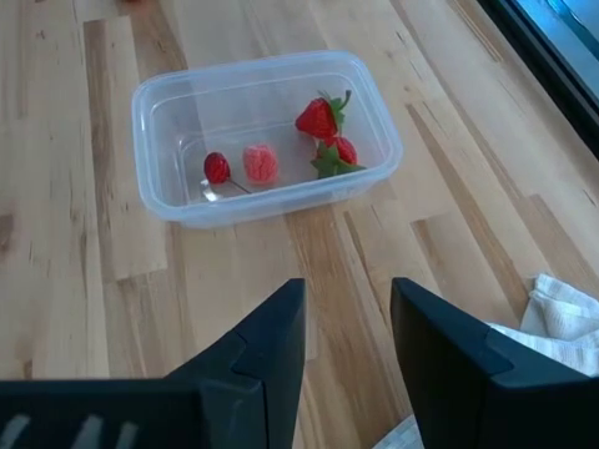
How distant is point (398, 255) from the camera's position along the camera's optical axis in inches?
11.61

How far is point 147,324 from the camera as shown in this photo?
0.263 meters

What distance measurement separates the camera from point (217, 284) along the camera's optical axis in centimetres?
27.8

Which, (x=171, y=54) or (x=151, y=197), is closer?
(x=151, y=197)

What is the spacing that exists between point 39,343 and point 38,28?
0.303 meters

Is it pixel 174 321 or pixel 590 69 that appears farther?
pixel 590 69

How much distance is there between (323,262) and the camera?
28.9cm

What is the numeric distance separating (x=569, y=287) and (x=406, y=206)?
128 mm

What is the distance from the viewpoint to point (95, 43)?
1.251 ft

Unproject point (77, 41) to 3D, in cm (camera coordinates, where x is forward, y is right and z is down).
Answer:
(38.1, -20.6, -17.0)

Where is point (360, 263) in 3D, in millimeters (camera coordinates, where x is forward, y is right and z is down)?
(290, 44, 28)

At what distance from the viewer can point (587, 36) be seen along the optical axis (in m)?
1.356

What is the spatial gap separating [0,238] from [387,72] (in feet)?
1.131

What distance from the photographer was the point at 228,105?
332 millimetres

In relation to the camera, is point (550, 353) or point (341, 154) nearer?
point (550, 353)

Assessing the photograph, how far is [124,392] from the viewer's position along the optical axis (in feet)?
0.116

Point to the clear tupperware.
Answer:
(265, 131)

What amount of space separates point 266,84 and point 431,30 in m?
0.207
